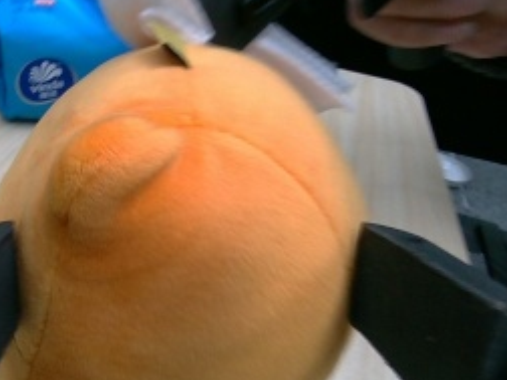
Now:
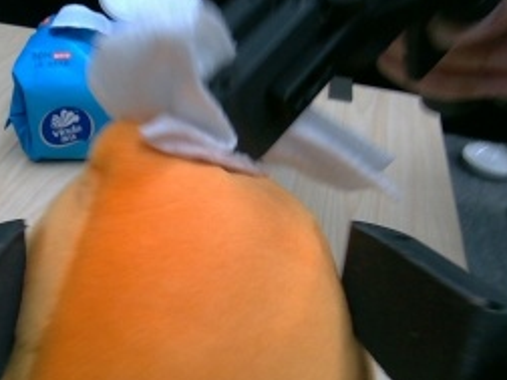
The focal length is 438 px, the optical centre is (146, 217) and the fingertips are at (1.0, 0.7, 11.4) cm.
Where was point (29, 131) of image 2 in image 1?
[4, 85]
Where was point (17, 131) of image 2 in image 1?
out of view
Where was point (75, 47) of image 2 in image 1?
out of view
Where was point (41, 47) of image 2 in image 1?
out of view
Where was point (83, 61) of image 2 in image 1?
[68, 8]
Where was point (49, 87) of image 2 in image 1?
[29, 35]
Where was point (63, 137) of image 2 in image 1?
[42, 94]
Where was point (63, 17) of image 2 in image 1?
out of view
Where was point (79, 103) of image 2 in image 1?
[62, 54]
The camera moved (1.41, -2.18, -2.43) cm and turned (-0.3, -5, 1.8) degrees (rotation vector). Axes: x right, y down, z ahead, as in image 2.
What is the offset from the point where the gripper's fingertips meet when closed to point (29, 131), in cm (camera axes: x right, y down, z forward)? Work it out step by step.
Same point in image 1: (4, 85)
Lens distortion: small
Corrected for the turn = (4, 85) rotated by (0.3, 5, -1.8) degrees = (41, 90)
Shift in y = 90 - 131 = -41 px
Pixels from centre = 90 - 217 = -127 px
Depth = (focal length · move down - pixels from centre · move ahead) / shift = (438 · (-2.18) - (-127) · (-2.43)) / (-41) = (-954.84 - 308.61) / (-41) = -1263.45 / (-41) = 30.8 cm
Right of the camera = (x - centre x) · depth / focal length = (29 - 146) · 30.8 / 438 = -8.2 cm
Down from the camera = (y - centre y) · depth / focal length = (131 - 217) · 30.8 / 438 = -6.0 cm
From the fingertips = (right, down, depth) - fingertips = (-8.2, -6.0, 30.8) - (1.0, 0.7, 11.4) = (-9.2, -6.7, 19.4) cm
Between the fingers? no
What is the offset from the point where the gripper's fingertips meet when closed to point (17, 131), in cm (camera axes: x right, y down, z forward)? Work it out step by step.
Same point in image 1: out of view, so can't triangulate
Depth ≈ 30.3 cm
Right of the camera = (x - centre x) · depth / focal length = (17 - 146) · 30.3 / 438 = -8.9 cm
Down from the camera = (y - centre y) · depth / focal length = (131 - 217) · 30.3 / 438 = -5.9 cm
From the fingertips = (right, down, depth) - fingertips = (-8.9, -5.9, 30.3) - (1.0, 0.7, 11.4) = (-9.9, -6.6, 18.9) cm
Between the fingers? no
